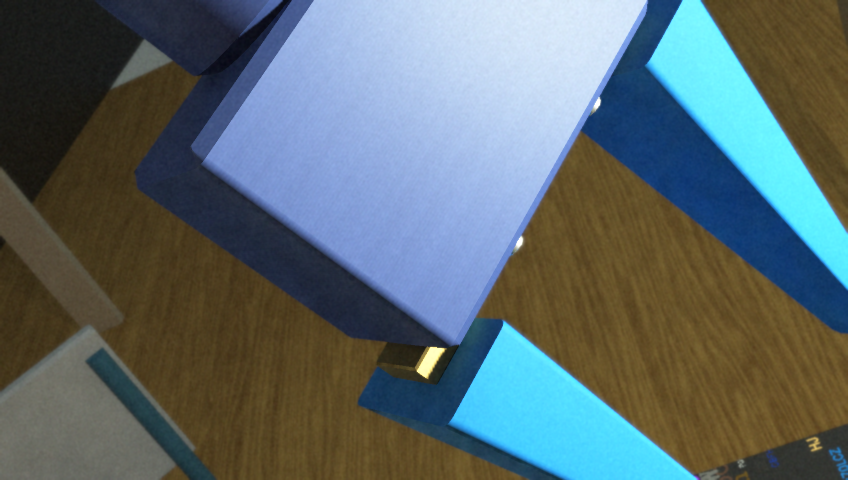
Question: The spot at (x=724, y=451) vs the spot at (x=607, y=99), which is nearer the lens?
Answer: the spot at (x=607, y=99)

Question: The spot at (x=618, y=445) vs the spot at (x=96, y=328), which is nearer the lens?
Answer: the spot at (x=618, y=445)

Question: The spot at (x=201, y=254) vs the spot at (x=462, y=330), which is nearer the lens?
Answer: the spot at (x=462, y=330)

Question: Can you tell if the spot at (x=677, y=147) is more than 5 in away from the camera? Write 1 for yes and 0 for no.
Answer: 1

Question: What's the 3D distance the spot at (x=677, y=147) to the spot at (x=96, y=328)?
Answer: 117.5 in

